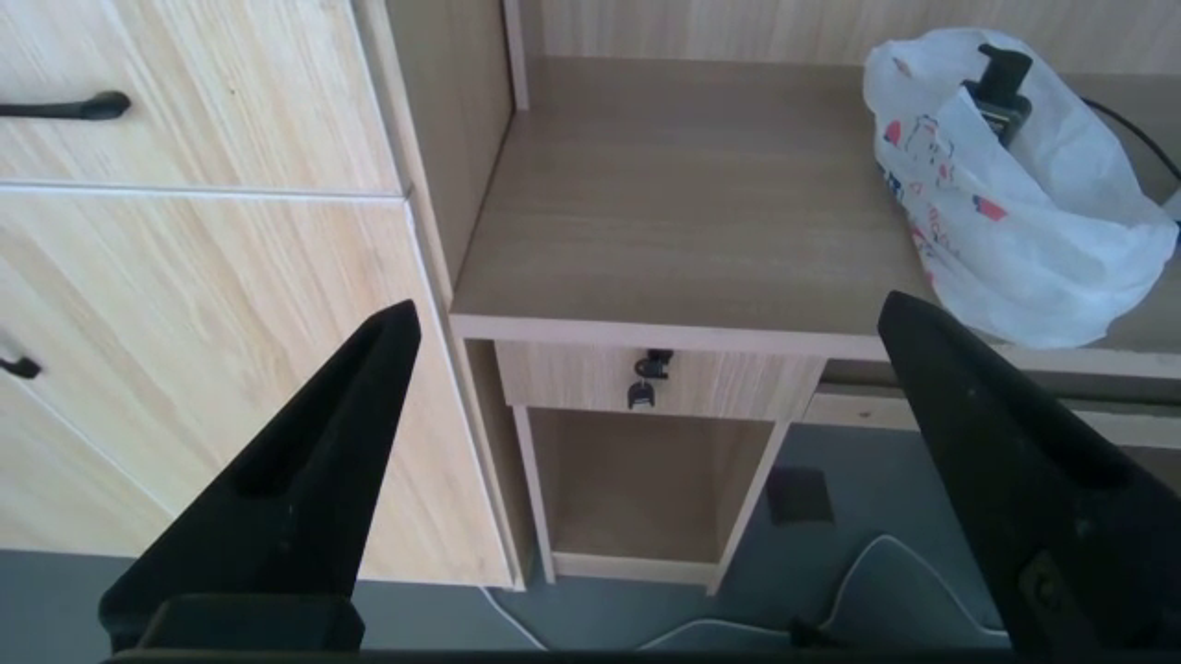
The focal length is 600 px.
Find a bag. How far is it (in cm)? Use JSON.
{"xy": [1025, 203], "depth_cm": 41.8}
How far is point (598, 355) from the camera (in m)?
0.517
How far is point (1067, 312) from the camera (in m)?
0.432
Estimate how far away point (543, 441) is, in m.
0.742
